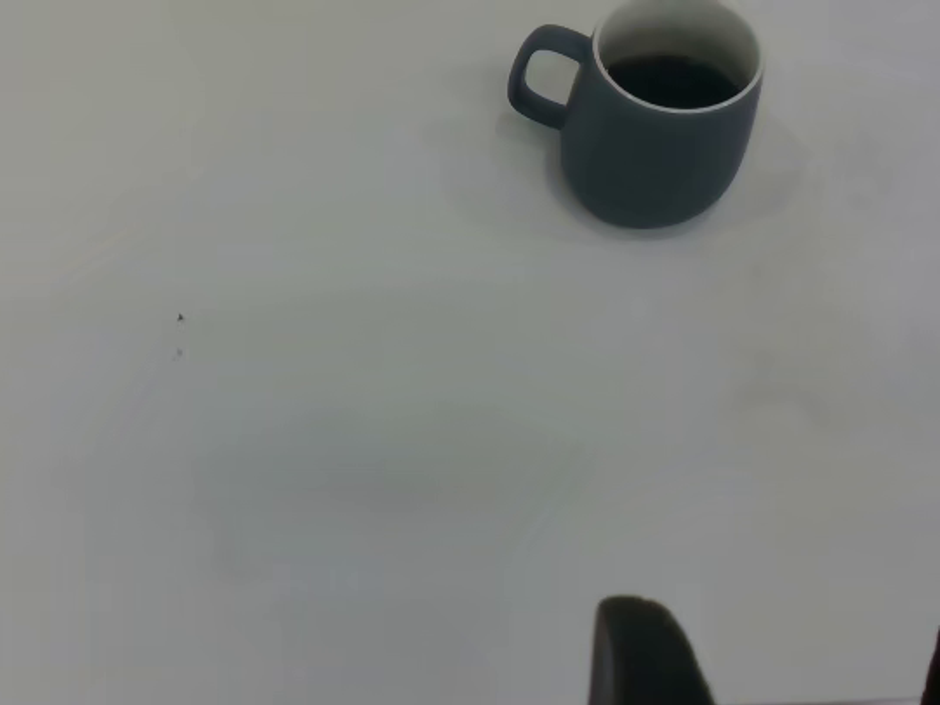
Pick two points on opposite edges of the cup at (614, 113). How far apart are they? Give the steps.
Physical size ≈ 12.4 cm
Edges: (522, 113), (754, 113)
Size in pixels = 754 − 522 = 232 px
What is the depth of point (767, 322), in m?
0.541
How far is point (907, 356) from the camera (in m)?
0.531
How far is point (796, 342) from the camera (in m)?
0.536
